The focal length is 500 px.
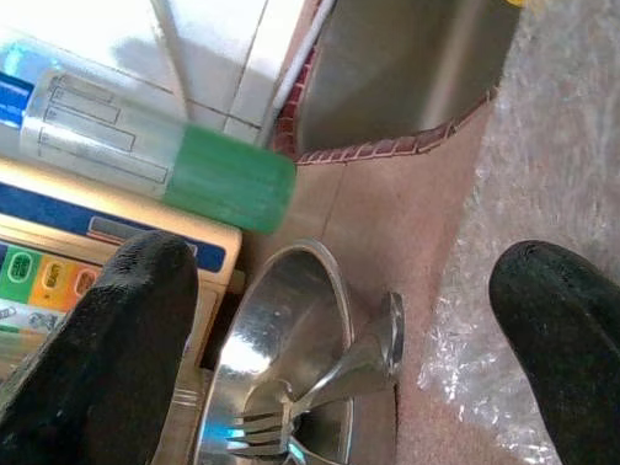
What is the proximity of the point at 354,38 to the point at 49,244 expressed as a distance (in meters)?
0.317

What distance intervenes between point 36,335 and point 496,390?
301 millimetres

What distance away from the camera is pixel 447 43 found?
48.1 centimetres

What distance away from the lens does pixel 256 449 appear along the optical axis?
241 mm

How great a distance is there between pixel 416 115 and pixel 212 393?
0.325 metres

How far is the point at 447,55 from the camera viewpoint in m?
0.479

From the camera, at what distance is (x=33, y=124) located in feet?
0.996

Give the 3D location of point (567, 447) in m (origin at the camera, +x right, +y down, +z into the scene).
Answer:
(0.041, 0.034, 0.077)

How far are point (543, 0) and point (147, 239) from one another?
122mm

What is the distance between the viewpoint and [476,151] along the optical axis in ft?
0.566

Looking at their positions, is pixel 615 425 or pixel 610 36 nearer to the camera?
pixel 615 425

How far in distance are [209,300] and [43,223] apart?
11.8 centimetres

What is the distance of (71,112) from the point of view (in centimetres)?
30.7

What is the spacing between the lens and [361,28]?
462 millimetres

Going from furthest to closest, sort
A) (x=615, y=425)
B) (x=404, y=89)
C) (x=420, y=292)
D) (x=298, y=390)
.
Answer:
1. (x=404, y=89)
2. (x=298, y=390)
3. (x=420, y=292)
4. (x=615, y=425)

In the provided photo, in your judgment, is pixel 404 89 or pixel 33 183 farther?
pixel 404 89

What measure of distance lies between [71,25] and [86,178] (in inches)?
9.26

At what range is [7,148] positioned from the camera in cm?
31.6

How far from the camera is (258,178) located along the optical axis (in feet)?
1.142

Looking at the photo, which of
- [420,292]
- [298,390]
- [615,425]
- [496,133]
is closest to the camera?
[615,425]

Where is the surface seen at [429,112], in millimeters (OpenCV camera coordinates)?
(115, -114, 472)

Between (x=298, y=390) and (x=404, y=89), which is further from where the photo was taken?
(x=404, y=89)

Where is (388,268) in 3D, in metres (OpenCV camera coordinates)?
(0.032, 0.015, 0.204)
